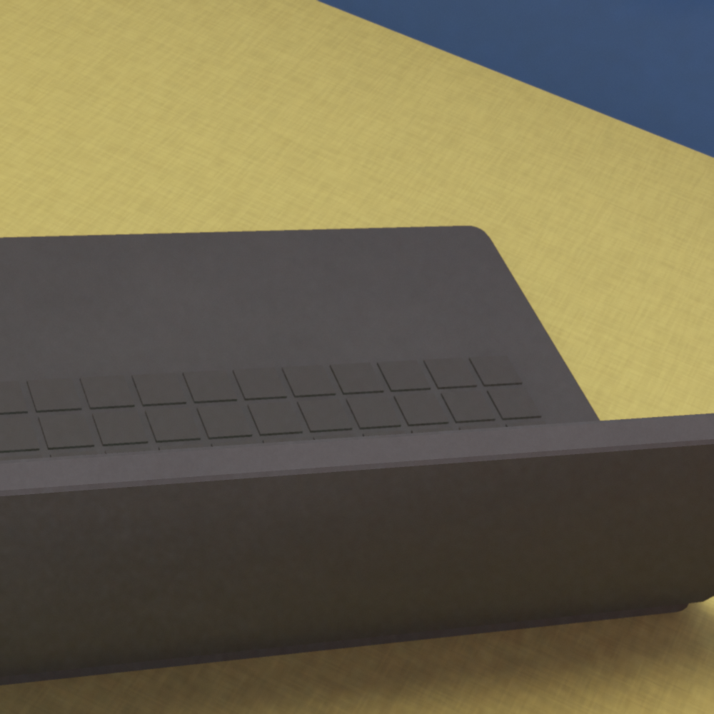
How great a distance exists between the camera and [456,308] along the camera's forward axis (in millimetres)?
811

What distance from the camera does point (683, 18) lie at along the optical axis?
0.94 metres

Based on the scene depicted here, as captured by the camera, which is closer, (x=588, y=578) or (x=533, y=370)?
(x=588, y=578)

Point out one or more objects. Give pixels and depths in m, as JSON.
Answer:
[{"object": "laptop", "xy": [319, 505], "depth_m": 0.499}]

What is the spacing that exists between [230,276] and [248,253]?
0.02 meters

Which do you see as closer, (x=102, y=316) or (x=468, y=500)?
(x=468, y=500)

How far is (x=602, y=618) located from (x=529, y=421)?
3.58 inches

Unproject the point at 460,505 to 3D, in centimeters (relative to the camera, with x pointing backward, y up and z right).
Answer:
(-52.3, -3.7, 2.6)

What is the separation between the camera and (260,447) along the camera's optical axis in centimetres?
46.7

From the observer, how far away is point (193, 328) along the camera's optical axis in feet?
2.52

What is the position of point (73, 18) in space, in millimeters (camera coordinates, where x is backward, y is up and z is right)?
(-943, 154, -129)

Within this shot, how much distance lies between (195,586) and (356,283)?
273 millimetres

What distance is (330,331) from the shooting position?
0.78m

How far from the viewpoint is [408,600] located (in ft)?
2.05

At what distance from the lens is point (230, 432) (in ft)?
2.38

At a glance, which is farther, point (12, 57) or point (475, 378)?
point (12, 57)

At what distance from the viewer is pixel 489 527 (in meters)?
0.55

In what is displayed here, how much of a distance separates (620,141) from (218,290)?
10.16 inches
